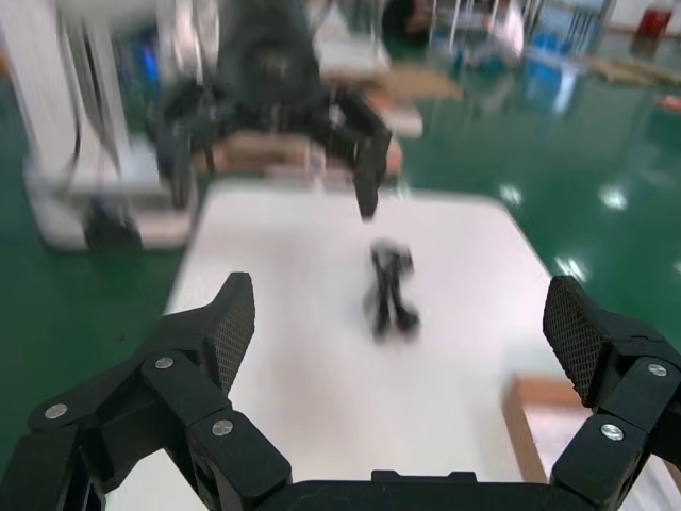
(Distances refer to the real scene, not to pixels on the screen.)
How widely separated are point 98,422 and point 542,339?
1.978 feet

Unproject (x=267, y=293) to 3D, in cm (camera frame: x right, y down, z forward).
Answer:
(-10.4, 5.5, 68.0)

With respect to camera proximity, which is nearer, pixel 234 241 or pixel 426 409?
pixel 426 409

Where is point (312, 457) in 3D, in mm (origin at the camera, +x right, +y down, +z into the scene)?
(-28, 208, 477)

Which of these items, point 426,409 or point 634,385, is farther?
point 426,409

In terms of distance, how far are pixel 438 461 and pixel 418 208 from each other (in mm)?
504

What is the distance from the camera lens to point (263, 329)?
62.0 centimetres

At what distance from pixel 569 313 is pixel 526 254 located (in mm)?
665

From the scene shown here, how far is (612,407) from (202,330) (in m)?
0.092

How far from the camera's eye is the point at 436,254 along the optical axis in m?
0.750

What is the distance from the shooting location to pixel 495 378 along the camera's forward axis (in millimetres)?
550

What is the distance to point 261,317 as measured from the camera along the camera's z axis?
2.100ft

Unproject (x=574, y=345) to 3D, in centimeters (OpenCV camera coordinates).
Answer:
(6.7, 2.6, 12.8)

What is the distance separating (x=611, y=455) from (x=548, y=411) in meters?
0.493

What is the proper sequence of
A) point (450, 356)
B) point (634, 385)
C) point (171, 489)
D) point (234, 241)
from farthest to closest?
point (234, 241) → point (450, 356) → point (171, 489) → point (634, 385)

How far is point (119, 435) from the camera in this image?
9.6 cm

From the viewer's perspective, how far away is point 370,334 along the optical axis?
24.06 inches

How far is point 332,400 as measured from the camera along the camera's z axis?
53.1cm

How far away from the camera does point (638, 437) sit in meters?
0.077

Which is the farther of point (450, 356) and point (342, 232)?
point (342, 232)

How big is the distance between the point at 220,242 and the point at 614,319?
717 mm

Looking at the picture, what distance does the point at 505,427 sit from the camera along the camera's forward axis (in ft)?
1.632

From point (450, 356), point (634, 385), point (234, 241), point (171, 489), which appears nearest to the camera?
point (634, 385)
